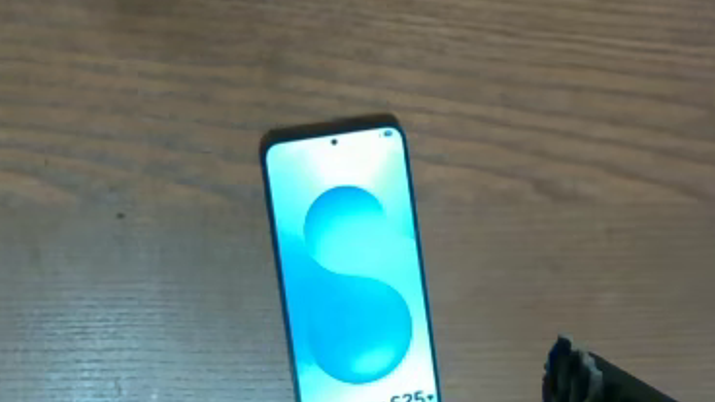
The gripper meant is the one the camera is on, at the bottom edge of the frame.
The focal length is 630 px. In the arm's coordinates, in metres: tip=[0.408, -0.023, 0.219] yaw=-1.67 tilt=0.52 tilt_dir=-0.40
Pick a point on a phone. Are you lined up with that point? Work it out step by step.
Phone: pixel (346, 241)
Going straight down, the gripper lands at: (190, 243)
Gap right in the picture: about 0.078 m
Gap up in the picture: about 0.002 m
Picture right, in the arm's axes = (cos(yaw), sin(yaw)) = (cos(-1.67), sin(-1.67)) = (-0.099, -0.995)
Picture up, in the arm's axes = (-sin(yaw), cos(yaw)) = (0.995, -0.099)
Move = gap right * picture right + gap up * picture up = 0.078 * (-0.099, -0.995) + 0.002 * (0.995, -0.099) = (-0.006, -0.078) m
Goal = tip + move = (0.408, -0.023) + (-0.006, -0.078) = (0.402, -0.101) m
Length of the move = sqrt((-0.006)^2 + (-0.078)^2) = 0.078 m
Lined up (within 0.02 m)? 0.078 >= 0.02, so no
